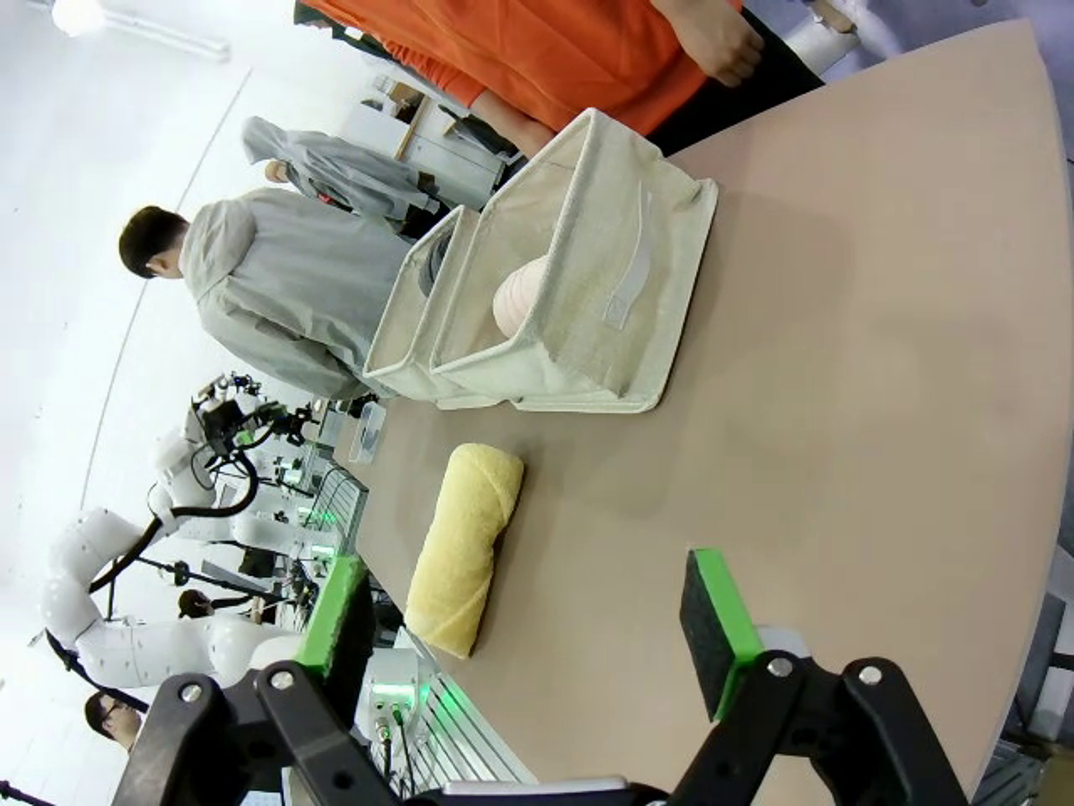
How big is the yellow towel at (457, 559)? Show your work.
Actual span ≈ 21.2 cm
Edges: (432, 645), (491, 447)
Apparent span = √((491 − 432)² + (645 − 447)²) = 207 px
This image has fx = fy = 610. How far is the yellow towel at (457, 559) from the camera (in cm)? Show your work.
Depth = focal length × actual span / apparent span = 610 × 21.2 / 207 = 62.5 cm
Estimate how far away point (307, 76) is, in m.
4.630
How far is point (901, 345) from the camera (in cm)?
29.5
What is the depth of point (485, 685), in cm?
56.6
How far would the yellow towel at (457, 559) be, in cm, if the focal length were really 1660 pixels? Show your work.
Depth = focal length × actual span / apparent span = 1660 × 21.2 / 207 = 170.0 cm
